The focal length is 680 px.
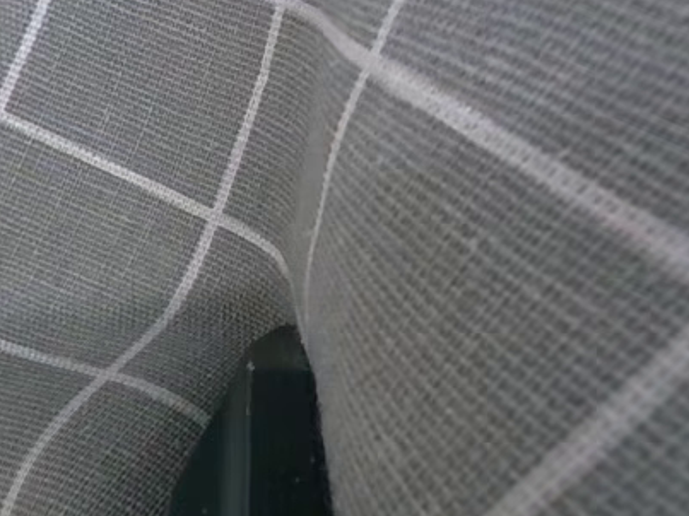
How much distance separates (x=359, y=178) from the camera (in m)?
0.067

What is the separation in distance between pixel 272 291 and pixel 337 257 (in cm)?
3.3

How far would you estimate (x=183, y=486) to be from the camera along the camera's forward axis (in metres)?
0.065

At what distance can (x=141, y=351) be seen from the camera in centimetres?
9.2

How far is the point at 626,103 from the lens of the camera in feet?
0.183

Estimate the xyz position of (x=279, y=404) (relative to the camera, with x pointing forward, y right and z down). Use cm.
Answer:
(6.8, -0.7, 1.5)

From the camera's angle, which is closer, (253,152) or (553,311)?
(553,311)

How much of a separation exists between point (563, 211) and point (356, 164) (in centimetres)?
2.1

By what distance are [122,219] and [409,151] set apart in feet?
0.160

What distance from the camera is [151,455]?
0.086m

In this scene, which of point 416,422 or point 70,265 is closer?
point 416,422

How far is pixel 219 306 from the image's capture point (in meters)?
0.096

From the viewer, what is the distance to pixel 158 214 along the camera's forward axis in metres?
0.095

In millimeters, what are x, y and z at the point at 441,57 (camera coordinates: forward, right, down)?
(64, 9, -18)

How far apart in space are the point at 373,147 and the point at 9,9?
0.211 ft

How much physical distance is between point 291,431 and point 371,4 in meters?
0.045

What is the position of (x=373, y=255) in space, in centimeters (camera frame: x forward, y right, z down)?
(6.3, 0.3, 0.0)

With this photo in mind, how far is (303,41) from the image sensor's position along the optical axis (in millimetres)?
96

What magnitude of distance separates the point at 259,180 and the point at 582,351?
0.057 meters

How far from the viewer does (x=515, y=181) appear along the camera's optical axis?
0.057 m

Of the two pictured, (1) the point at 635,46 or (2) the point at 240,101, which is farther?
(2) the point at 240,101
